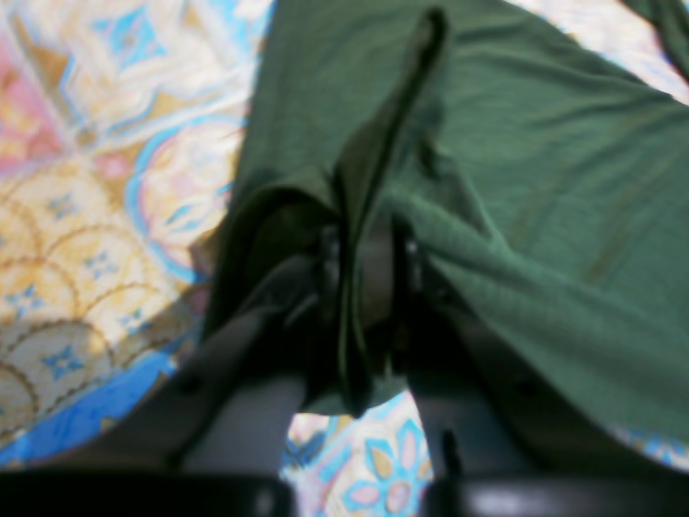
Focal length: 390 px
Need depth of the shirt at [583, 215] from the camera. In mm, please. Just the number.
273
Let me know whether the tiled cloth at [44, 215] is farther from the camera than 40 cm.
no
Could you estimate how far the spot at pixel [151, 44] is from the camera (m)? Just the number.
0.197
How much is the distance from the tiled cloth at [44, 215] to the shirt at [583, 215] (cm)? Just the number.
31.6
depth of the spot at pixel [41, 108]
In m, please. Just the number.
0.176
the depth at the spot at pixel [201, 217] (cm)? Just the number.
19.0
